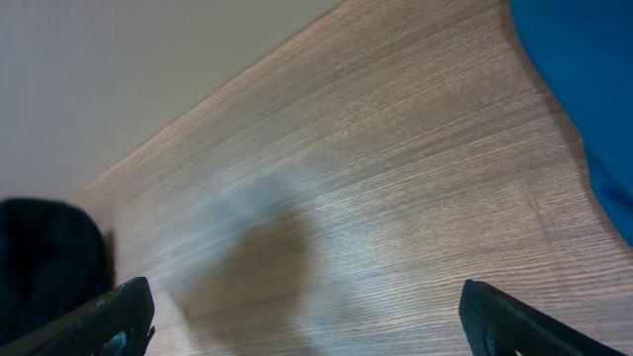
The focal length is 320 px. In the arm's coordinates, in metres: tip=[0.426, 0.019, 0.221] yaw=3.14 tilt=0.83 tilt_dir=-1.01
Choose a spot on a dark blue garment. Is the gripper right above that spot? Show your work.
Dark blue garment: at (575, 33)
Where the gripper would land: (444, 269)
Gap right in the image ≈ 0.119 m
Gap up in the image ≈ 0.184 m
Image right, in the arm's axes = (cos(yaw), sin(yaw)) = (cos(3.14), sin(3.14)) = (-1.000, 0.002)
Image up, in the arm's axes = (-sin(yaw), cos(yaw)) = (-0.002, -1.000)
Move = gap right · image right + gap up · image up = 0.119 · (-1.000, 0.002) + 0.184 · (-0.002, -1.000) = (-0.119, -0.184) m
Target = tip + move = (0.426, 0.019) + (-0.119, -0.184) = (0.307, -0.165) m
Length of the move = √((-0.119)² + (-0.184)²) = 0.219 m
Lined up (within 0.02 m)? 0.219 ≥ 0.02, so no
